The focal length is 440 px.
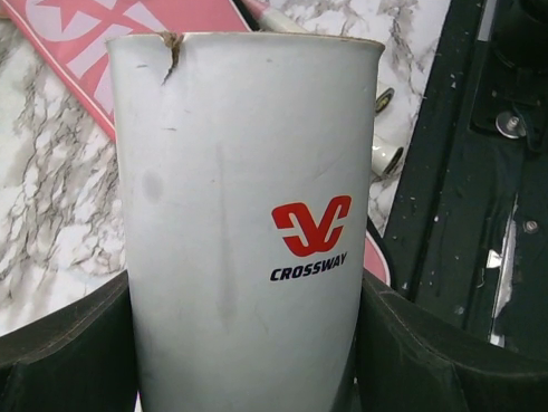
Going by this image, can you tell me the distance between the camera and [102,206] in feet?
1.317

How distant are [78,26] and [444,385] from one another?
0.505 meters

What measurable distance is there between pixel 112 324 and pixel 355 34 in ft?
1.427

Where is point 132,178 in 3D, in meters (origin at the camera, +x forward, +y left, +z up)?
(0.093, 0.030, 0.006)

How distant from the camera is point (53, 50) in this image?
1.495 ft

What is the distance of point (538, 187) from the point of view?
37.5cm

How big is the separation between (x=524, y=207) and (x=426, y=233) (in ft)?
0.276

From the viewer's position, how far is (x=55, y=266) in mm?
380

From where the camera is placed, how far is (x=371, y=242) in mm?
333

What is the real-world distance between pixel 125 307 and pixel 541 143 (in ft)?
1.312

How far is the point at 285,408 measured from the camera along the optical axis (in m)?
0.099

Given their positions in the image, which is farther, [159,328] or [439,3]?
[439,3]

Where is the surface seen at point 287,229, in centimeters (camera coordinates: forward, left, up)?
(8.9, -0.3, -0.5)

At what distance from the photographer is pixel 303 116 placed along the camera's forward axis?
0.272 ft

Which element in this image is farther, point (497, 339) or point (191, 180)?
point (497, 339)

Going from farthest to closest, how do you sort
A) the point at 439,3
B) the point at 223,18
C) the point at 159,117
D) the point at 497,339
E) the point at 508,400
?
1. the point at 439,3
2. the point at 223,18
3. the point at 497,339
4. the point at 159,117
5. the point at 508,400

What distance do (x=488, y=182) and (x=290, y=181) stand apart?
0.349 metres

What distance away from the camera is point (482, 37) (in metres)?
0.453

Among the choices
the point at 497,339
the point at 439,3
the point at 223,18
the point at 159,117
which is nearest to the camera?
the point at 159,117

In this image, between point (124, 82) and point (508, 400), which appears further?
point (124, 82)

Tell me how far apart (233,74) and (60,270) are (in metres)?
0.359

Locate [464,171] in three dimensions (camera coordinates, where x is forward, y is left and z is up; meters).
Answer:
(0.390, -0.169, 0.030)

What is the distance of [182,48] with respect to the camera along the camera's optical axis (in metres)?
0.078
